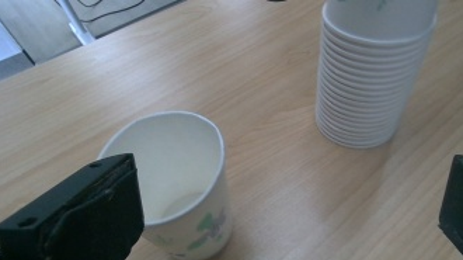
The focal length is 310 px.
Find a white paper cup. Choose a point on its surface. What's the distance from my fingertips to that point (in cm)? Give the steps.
Where the fingertips would meet: at (299, 174), depth ≈ 11.2 cm
White paper cup: at (174, 142), depth ≈ 19.7 cm
Forward = object depth - fingertip depth = 19.7 - 11.2 = 8.5 cm
Right of the fingertips ≈ -7.3 cm
Down from the fingertips ≈ -1.9 cm
Distance = √(forward² + right² + down²) = √(8.5² + (-7.3)² + (-1.9)²) = 11.4 cm
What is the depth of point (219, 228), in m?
0.19
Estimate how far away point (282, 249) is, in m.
0.21
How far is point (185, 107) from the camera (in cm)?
30.2
